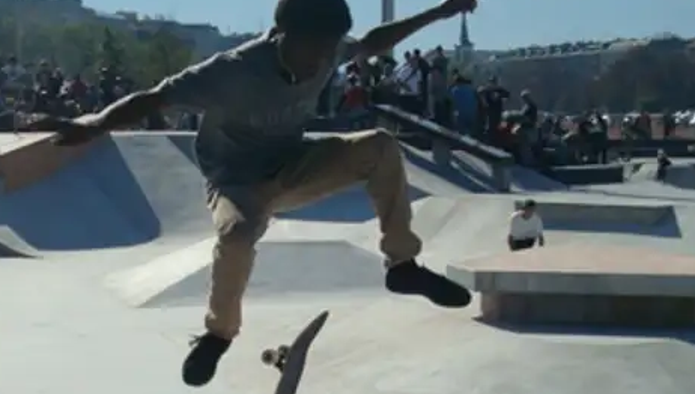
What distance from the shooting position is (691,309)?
1234 cm

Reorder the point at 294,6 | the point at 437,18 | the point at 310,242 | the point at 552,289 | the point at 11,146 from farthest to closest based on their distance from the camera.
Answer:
the point at 11,146, the point at 310,242, the point at 552,289, the point at 437,18, the point at 294,6

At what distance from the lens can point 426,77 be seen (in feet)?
96.2

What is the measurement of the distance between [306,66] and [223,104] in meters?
0.38

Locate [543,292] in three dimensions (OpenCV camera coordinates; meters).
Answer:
(1.80, 0.87, 12.31)

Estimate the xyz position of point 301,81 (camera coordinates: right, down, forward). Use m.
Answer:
(-0.19, -0.49, 5.71)

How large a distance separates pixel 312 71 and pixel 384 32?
686 mm

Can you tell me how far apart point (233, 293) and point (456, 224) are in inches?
623

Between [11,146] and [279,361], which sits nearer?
[279,361]

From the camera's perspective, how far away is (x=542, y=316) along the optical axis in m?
12.6

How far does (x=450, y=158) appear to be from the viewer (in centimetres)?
2847

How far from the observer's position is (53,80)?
29.3m

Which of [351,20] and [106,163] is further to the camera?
[106,163]

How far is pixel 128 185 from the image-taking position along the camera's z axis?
28035mm

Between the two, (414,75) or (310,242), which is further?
(414,75)

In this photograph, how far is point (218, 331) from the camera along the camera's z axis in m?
5.82

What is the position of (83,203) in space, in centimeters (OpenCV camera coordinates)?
(-527, 14, 2688)

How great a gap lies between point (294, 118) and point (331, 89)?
24068 mm

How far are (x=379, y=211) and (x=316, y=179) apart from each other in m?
0.39

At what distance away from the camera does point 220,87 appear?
564cm

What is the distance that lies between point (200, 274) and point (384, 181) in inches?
504

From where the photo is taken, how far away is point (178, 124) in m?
34.4

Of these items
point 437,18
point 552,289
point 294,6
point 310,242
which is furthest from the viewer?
point 310,242
